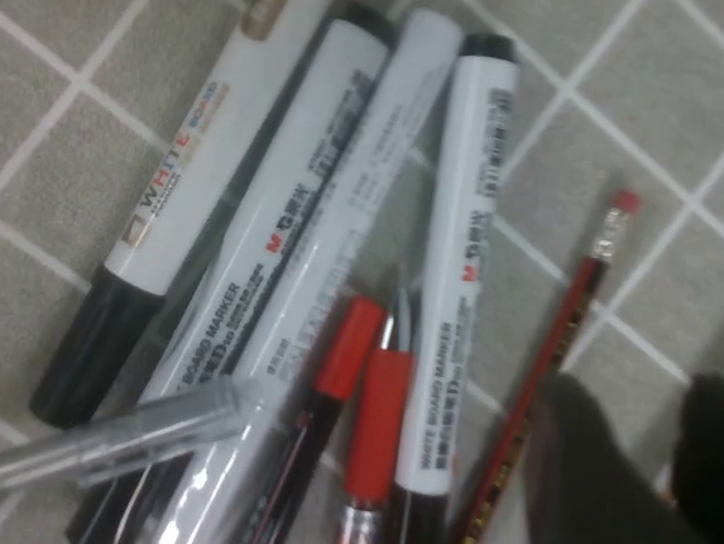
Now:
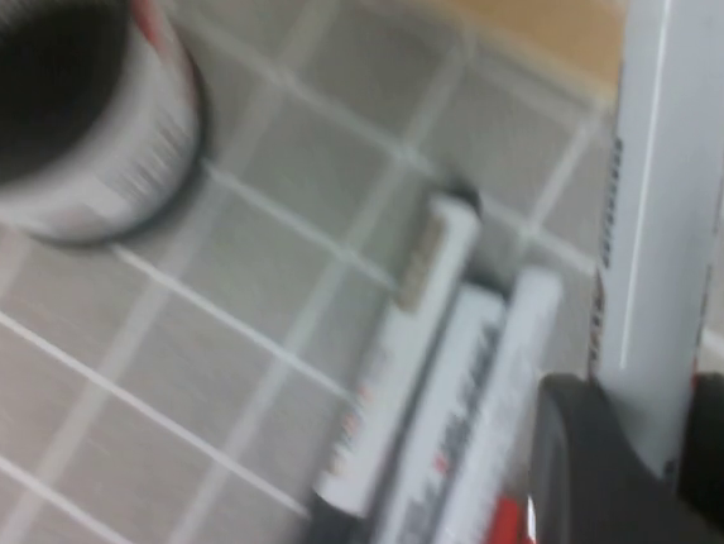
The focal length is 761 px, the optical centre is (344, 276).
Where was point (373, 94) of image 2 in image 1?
out of view
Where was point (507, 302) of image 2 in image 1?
[390, 50]
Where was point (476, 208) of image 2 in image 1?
out of view
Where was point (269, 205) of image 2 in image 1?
out of view
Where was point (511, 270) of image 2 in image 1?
[401, 10]
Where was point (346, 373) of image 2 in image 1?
[165, 117]
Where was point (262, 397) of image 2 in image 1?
[39, 132]
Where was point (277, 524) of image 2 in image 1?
[49, 301]
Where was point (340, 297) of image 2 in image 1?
[165, 8]
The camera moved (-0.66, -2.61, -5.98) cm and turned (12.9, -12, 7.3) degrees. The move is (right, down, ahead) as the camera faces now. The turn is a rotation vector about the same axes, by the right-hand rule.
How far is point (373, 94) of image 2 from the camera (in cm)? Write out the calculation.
Match in image 1: out of view, so can't triangulate
Depth by eye ≈ 27.8 cm
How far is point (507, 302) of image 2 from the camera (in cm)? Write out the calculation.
Match in image 1: (390, 50)
Lens distortion: small
Without the rotation = (390, 50) rotated by (-12.9, 12, -7.3) degrees = (531, 210)
Parallax in y = 210 − 302 = -92 px
Pixels from centre = 210 − 276 = -66 px
Depth = (focal length × move down − pixels from centre × move ahead) ÷ parallax = (761 × (-2.61) − (-66) × (-5.98)) ÷ (-92) = (-1986.21 − 394.68) ÷ (-92) = -2380.89 ÷ (-92) = 25.9 cm
